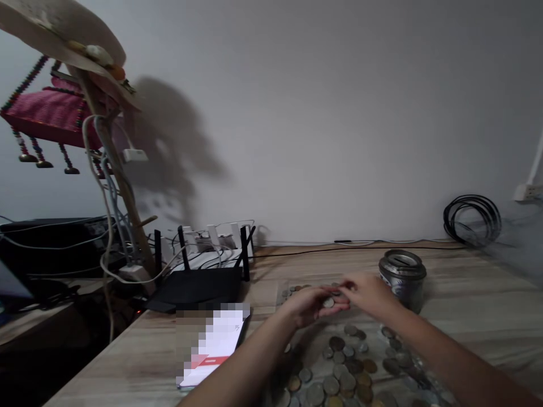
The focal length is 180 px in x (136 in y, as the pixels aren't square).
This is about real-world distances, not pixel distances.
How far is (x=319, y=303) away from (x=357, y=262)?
0.288m

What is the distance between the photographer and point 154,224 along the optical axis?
849 millimetres

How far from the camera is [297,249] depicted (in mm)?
730

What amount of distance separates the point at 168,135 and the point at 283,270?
718 millimetres

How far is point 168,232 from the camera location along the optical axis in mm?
852

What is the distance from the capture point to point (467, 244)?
59.2cm

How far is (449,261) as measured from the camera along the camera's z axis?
53.8cm

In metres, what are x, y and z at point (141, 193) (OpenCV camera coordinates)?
(-0.492, -0.051, 0.798)

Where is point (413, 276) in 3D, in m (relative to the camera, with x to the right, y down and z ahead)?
(0.292, 0.202, 0.325)

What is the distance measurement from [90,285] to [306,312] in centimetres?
73.3

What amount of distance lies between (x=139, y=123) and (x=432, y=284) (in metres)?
1.097

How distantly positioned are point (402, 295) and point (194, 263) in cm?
60.4

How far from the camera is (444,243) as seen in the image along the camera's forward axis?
0.630 meters

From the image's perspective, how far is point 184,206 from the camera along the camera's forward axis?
2.632 feet

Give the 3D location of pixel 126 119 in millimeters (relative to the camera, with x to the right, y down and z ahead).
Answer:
(-460, -365, 671)

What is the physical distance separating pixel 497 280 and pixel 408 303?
344 mm

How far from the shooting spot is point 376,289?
0.272 metres

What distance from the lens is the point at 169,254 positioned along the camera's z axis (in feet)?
2.135
